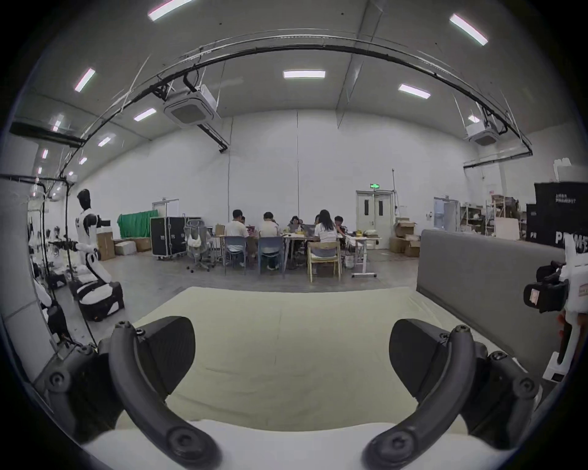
Need depth of the spot at pixel (284, 222) from the camera. Give it in cm. Roughly is fine. Use a full sentence. The estimated depth of the spot at pixel (284, 222) from the camera is 627 centimetres.
Pick the farther one: the spot at pixel (291, 264) or the sheet @ (285, 334). Use a full sentence. When the spot at pixel (291, 264) and the sheet @ (285, 334) are compared by camera distance, the farther is the spot at pixel (291, 264).
Can you tell how far the spot at pixel (239, 118) is from the camera (cm)? Roughly is fine. Use a full sentence. The range from the camera to the spot at pixel (239, 118) is 592 centimetres.
ok so the spot at pixel (291, 248) and the spot at pixel (205, 284), which one is further away from the camera in this shot
Use a full sentence. Between the spot at pixel (291, 248) and the spot at pixel (205, 284), the more distant from the lens is the spot at pixel (291, 248).
